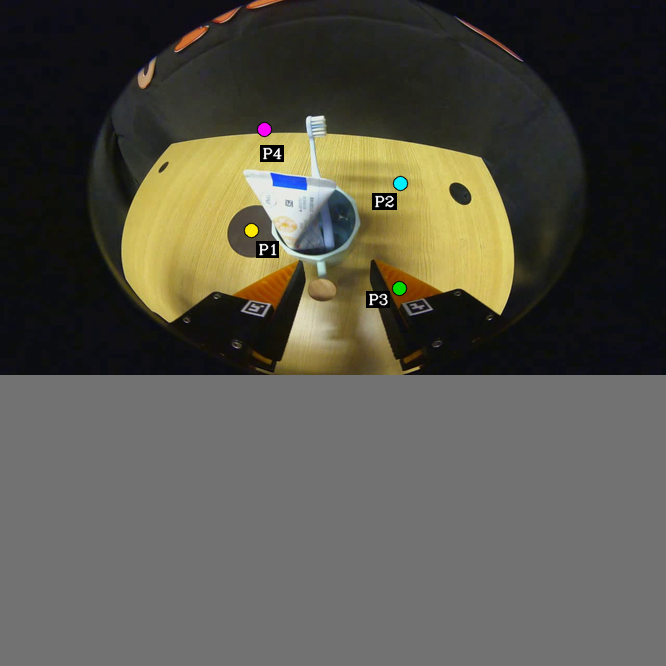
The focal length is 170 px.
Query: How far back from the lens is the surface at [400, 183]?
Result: Approx. 30.7 centimetres
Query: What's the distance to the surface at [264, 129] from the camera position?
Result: Approx. 39.3 centimetres
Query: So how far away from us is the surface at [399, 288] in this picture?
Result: Approx. 9.4 centimetres
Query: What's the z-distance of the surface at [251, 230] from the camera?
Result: Approx. 25.6 centimetres
